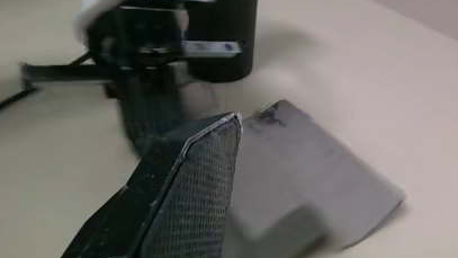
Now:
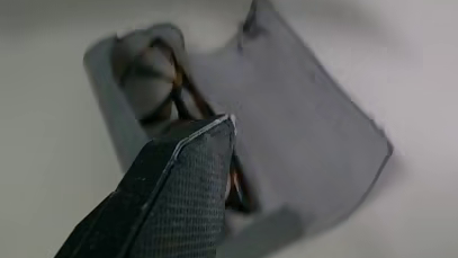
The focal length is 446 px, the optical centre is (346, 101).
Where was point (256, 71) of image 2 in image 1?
[269, 146]
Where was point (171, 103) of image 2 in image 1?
hidden
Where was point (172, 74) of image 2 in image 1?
hidden
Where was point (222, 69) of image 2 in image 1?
hidden
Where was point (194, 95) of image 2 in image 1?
hidden
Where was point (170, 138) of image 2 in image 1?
on the gripper
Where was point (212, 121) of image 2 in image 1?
on the gripper
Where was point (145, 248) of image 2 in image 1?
on the gripper
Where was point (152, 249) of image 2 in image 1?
on the gripper
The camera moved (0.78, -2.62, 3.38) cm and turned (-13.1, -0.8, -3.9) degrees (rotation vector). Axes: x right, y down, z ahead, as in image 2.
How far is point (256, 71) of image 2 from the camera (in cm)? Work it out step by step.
Same point in image 1: (269, 146)
Lens distortion: small
With the camera's turn undone = (269, 146) rotated by (13.1, 0.8, 3.9) degrees = (276, 38)
Disparity in y = 38 - 71 = -33 px
Pixels from centre = 38 - 101 = -63 px
Depth = (focal length * move down - pixels from centre * move ahead) / disparity = (446 * (-2.62) - (-63) * 3.38) / (-33) = (-1168.52 - (-212.94)) / (-33) = -955.58 / (-33) = 29.0 cm
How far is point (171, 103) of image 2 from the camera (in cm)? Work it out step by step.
Same point in image 1: hidden, so can't triangulate
Depth by eye ≈ 23.4 cm
